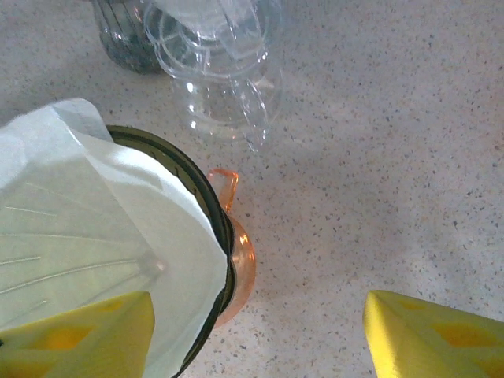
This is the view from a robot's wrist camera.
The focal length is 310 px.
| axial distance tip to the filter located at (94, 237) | 6.0 cm |
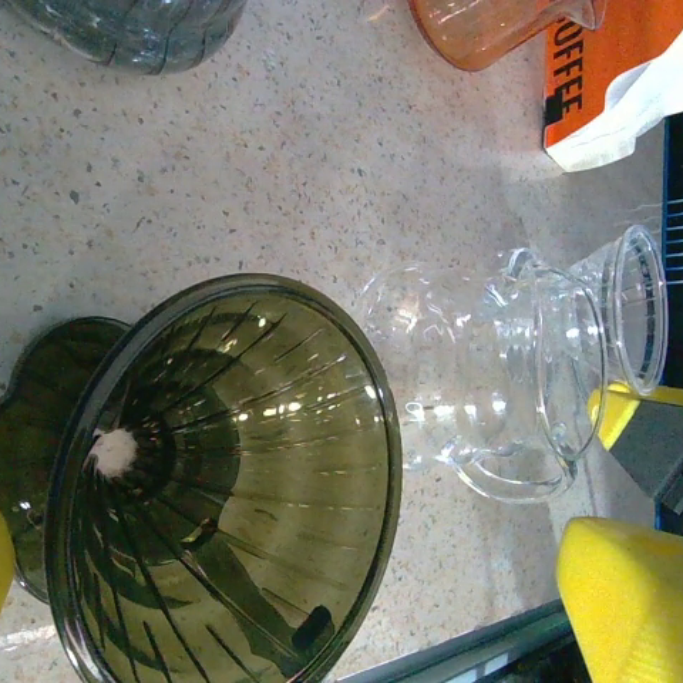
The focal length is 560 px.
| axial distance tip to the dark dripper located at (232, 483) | 7.5 cm |
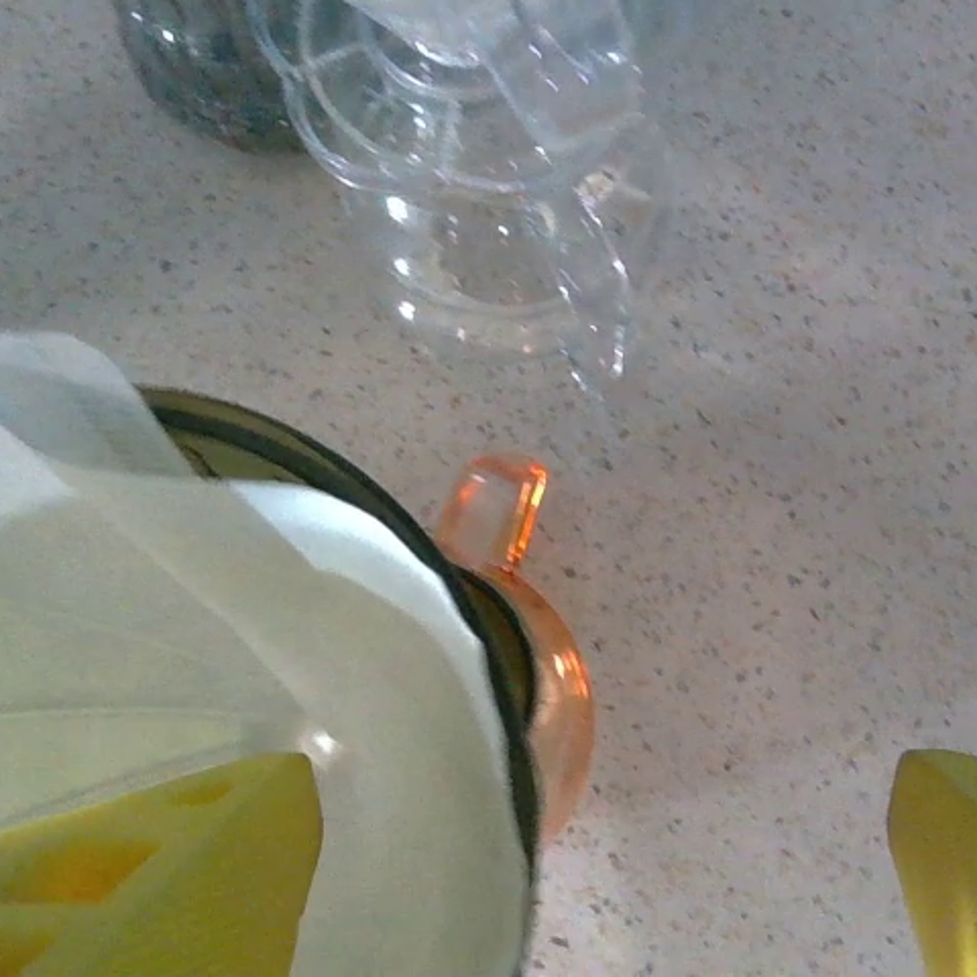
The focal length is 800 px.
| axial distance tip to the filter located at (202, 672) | 3.6 cm |
